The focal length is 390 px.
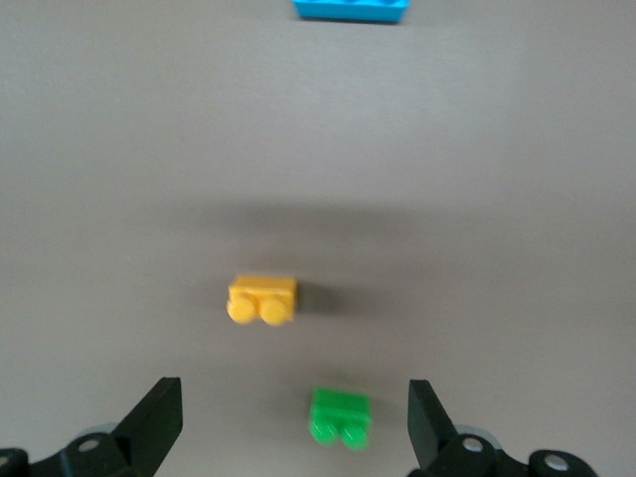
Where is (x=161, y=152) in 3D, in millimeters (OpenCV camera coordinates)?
(-160, -91, 385)

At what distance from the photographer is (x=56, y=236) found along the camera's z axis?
41.3 cm

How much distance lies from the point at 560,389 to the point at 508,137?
0.952 ft

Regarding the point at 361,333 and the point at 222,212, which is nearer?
the point at 222,212

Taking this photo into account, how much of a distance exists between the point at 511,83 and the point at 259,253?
29.4 centimetres

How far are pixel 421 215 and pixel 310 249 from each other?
0.119 m

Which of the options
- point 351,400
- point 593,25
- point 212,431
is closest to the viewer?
point 593,25

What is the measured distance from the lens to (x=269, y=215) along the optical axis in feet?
1.302

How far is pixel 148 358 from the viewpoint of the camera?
0.447m

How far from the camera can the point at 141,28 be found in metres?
0.356

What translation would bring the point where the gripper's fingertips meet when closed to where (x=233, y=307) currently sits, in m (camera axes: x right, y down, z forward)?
(-0.075, 0.000, 0.207)

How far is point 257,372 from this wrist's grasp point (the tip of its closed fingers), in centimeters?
30.1

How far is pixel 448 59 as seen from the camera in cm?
35.2

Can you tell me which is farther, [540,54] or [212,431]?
[212,431]

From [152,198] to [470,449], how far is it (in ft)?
1.244

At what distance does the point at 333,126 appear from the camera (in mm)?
372

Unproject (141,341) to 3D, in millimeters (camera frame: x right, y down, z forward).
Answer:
(-207, 114, 441)

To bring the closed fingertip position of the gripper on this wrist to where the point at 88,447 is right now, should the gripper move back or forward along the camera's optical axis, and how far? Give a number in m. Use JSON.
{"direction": "back", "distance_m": 0.062}

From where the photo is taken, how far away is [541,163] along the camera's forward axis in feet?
1.219

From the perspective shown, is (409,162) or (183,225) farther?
(183,225)

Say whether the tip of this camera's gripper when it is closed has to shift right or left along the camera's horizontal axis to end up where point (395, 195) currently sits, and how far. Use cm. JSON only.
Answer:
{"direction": "right", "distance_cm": 8.4}

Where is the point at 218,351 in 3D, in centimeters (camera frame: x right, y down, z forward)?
(-11.8, 12.4, 44.0)

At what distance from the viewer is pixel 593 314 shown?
1.340ft

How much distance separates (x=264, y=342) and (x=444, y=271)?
0.212 meters

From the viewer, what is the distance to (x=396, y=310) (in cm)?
41.7

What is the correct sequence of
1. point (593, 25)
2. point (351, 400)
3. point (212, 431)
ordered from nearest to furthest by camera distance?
point (593, 25) < point (351, 400) < point (212, 431)

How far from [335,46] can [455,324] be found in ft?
1.012
